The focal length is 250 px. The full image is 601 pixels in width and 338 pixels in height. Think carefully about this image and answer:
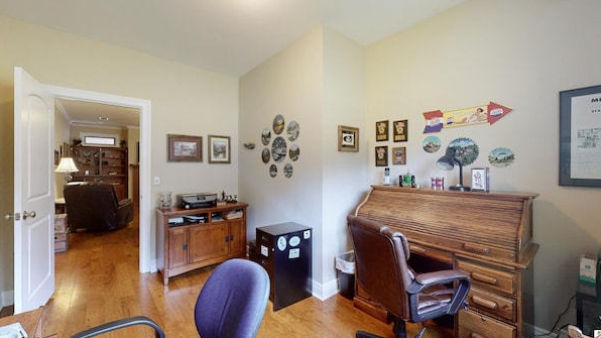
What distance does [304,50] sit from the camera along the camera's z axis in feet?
8.80

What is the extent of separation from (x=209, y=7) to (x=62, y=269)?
11.3 feet

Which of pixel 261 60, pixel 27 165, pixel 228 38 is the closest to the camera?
pixel 27 165

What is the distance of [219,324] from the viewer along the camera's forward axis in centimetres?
109

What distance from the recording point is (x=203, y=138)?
3.52m

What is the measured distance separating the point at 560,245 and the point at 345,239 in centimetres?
163

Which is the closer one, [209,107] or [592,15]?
[592,15]

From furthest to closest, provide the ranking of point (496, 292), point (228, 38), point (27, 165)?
point (228, 38) → point (27, 165) → point (496, 292)

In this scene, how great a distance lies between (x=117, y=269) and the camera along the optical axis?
9.99 ft

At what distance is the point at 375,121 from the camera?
9.30ft

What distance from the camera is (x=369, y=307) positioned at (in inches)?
87.4

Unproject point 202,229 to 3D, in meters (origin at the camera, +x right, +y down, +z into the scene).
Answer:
(-1.17, 0.72, 2.97)

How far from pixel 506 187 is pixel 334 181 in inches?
54.4

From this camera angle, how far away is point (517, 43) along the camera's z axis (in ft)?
6.29

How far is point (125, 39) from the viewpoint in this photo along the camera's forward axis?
270cm

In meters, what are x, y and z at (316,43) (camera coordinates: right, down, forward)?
(0.15, -1.27, 2.54)

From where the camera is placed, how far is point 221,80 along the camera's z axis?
368 cm

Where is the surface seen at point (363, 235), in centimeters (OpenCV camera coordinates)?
(40, 42, 160)

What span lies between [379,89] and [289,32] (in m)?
1.14

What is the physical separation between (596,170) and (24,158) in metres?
4.02

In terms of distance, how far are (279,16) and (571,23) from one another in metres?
2.14

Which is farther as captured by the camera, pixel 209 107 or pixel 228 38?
pixel 209 107

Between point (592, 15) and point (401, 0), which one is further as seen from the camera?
point (401, 0)
